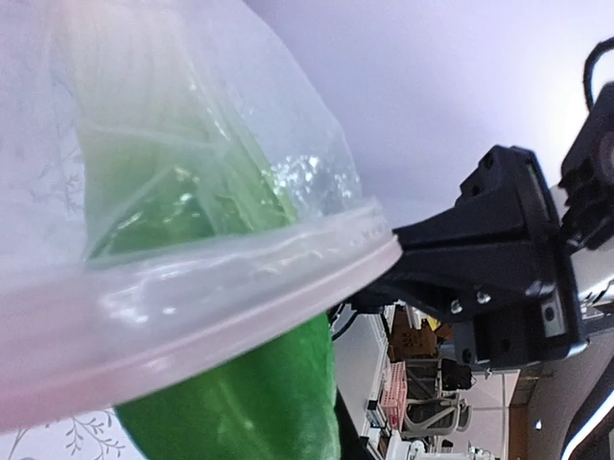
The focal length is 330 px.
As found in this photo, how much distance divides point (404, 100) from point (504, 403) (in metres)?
3.985

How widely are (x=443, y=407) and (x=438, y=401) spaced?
143mm

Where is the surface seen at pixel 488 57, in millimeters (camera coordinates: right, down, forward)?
(307, -281, 435)

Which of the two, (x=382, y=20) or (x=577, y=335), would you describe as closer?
(x=577, y=335)

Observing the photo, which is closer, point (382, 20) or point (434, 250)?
point (434, 250)

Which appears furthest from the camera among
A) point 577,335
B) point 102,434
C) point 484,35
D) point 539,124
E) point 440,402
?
point 440,402

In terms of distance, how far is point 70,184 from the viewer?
0.702ft

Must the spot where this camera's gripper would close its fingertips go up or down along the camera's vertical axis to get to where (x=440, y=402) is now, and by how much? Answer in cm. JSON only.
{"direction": "down", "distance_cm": 128.6}

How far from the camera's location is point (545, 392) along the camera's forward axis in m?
3.816

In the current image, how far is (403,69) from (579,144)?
492mm

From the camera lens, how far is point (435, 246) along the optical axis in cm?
11.7

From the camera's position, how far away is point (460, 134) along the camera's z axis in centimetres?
54.0

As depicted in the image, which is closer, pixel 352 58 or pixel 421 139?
pixel 352 58

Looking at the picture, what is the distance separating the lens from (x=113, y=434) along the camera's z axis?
0.208 meters

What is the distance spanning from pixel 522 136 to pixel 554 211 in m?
0.503

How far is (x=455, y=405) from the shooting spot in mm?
1924

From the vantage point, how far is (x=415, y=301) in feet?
0.467

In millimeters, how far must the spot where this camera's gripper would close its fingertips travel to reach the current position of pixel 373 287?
58

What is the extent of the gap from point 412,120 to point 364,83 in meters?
0.110

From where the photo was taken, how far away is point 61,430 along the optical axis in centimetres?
16.9

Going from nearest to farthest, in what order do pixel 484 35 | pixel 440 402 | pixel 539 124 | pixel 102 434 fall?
pixel 102 434 < pixel 484 35 < pixel 539 124 < pixel 440 402

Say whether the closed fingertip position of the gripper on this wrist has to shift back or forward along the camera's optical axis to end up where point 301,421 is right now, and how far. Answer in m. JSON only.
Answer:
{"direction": "back", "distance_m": 0.021}

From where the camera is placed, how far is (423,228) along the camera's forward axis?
0.388ft

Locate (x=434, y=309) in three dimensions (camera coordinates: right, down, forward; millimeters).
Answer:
(61, 39, 142)

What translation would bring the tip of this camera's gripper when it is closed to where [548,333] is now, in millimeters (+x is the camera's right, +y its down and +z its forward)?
(102, -7, 12)

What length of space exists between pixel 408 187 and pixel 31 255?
63.0 centimetres

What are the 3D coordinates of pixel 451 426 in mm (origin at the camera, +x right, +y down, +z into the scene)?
(1005, 1375, 1788)
